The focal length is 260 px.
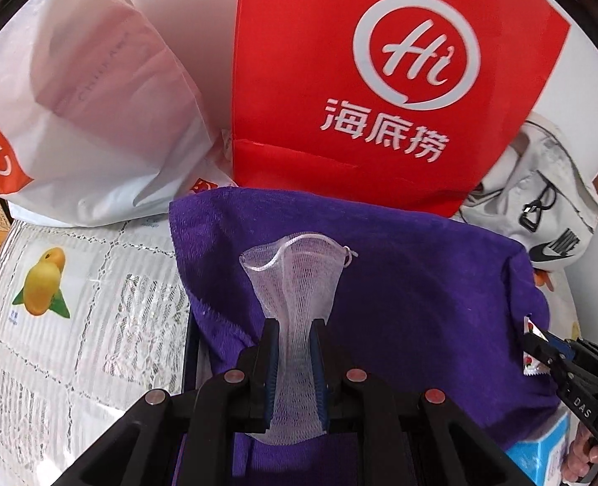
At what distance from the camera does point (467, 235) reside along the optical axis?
0.213 metres

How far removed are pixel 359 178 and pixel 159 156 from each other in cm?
15.5

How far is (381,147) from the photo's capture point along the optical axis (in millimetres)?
177

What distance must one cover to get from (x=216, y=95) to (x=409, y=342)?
0.243 metres

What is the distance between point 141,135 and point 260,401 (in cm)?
15.9

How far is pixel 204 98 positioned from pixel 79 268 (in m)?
0.172

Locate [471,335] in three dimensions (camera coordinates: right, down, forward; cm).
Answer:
(15.7, 8.0, 18.4)

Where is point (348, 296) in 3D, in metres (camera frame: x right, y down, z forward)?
(0.037, 0.039, 0.185)

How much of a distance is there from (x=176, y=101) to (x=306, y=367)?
0.604ft

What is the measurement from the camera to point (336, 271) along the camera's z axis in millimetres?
150

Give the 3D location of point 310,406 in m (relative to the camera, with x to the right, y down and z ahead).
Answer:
(0.006, 0.078, 0.106)

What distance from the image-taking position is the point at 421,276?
206 mm

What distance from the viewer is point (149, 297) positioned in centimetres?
15.8

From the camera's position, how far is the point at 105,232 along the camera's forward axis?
175mm

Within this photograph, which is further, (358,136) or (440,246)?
(440,246)

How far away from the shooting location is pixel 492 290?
0.217m

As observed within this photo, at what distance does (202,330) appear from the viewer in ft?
0.422

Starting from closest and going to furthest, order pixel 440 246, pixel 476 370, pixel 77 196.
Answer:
1. pixel 77 196
2. pixel 476 370
3. pixel 440 246

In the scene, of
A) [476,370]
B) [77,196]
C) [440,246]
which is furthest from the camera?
[440,246]

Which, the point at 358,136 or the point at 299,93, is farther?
the point at 358,136

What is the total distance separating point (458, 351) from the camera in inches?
6.84

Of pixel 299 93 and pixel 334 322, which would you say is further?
pixel 334 322

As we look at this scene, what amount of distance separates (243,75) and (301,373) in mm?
182
